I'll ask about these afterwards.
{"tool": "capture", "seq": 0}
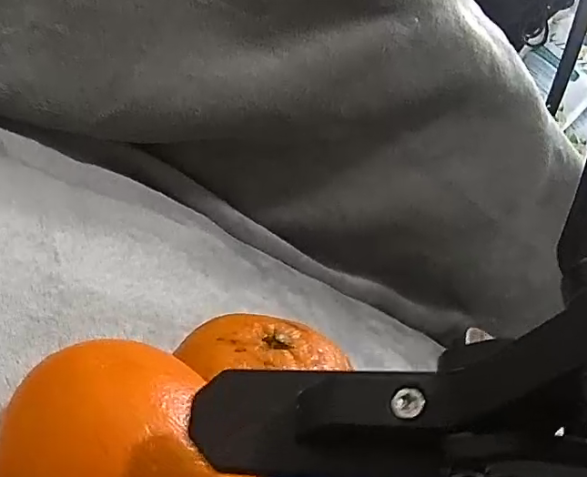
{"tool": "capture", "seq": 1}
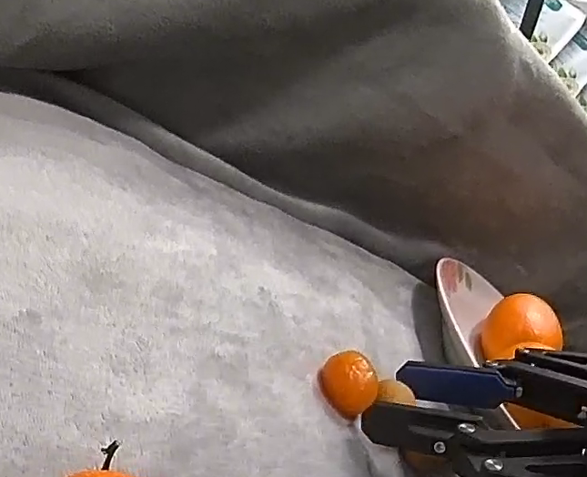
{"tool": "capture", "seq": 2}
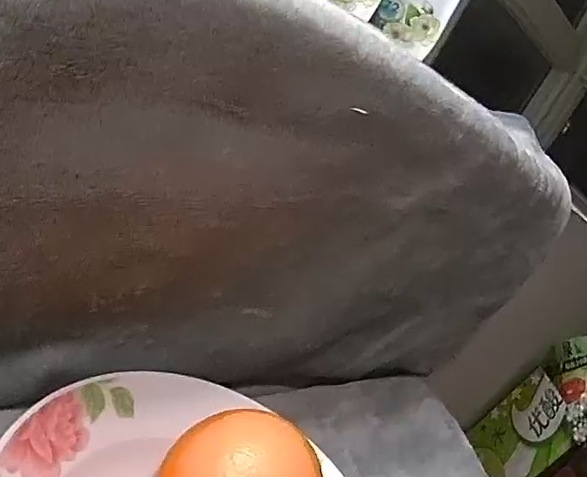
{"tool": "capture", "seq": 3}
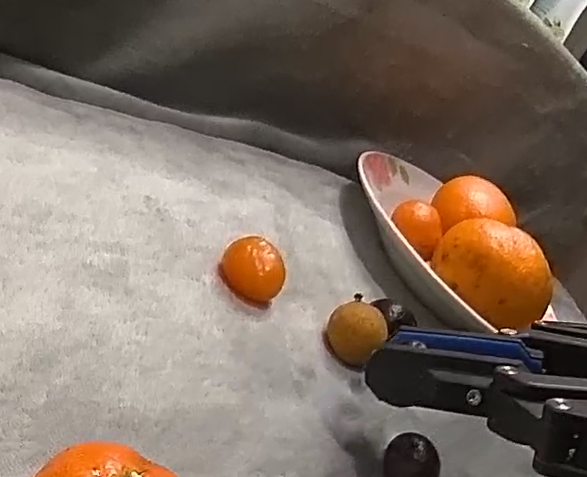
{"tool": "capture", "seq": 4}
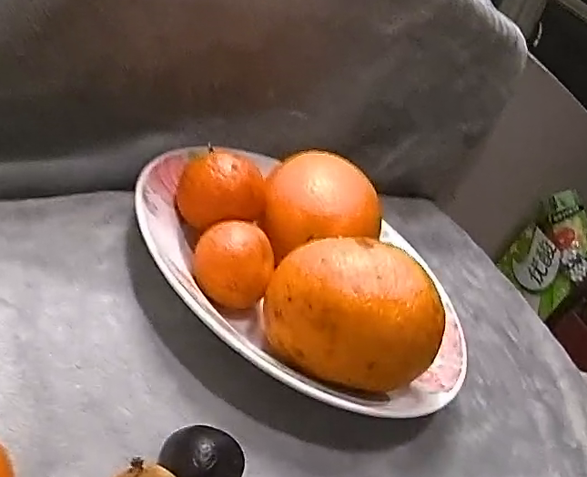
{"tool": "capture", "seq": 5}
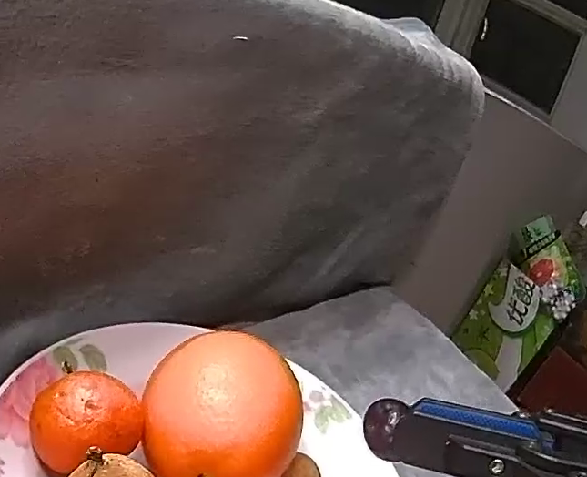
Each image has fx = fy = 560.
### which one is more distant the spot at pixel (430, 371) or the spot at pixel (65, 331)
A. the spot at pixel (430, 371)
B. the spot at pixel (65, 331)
A.

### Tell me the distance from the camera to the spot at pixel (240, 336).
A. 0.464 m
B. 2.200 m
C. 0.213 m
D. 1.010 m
C.

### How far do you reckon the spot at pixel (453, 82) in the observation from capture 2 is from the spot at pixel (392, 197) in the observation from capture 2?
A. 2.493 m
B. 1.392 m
B.

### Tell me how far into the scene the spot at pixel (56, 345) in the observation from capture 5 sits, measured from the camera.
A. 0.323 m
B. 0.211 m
B.

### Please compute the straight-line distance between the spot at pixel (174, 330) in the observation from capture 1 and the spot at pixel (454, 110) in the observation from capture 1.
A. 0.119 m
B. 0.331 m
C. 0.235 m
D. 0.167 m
C.

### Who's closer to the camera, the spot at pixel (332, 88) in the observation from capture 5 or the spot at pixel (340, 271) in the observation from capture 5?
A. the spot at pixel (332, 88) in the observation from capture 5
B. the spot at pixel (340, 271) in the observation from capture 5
A.

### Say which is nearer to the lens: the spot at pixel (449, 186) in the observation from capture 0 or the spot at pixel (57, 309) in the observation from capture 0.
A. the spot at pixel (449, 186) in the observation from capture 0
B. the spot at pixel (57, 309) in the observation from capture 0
B.

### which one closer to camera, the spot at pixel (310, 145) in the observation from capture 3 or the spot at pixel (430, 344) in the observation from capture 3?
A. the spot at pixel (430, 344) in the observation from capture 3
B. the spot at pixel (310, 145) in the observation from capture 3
A.

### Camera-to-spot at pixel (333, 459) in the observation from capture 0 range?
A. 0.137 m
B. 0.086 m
B.

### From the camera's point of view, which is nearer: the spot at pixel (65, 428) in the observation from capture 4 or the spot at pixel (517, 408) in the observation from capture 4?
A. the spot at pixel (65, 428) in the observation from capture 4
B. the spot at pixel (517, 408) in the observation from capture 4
A.

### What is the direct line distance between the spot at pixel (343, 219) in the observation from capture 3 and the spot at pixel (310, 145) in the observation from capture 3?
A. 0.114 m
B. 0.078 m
B.

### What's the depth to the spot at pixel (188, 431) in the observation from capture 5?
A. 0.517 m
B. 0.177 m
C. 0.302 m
B.

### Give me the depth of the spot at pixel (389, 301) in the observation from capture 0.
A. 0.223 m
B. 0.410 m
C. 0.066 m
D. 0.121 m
B.

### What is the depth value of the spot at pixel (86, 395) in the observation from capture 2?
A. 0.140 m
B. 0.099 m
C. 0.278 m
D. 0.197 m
D.

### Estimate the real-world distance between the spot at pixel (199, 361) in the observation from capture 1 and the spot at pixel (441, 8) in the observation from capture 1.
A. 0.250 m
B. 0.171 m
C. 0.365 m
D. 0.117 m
A.

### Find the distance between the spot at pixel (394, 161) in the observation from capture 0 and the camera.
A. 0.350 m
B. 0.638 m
A.

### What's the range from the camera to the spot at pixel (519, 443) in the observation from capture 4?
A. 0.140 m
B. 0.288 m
B.

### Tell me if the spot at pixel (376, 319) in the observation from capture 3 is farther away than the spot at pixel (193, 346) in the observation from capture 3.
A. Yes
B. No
A.

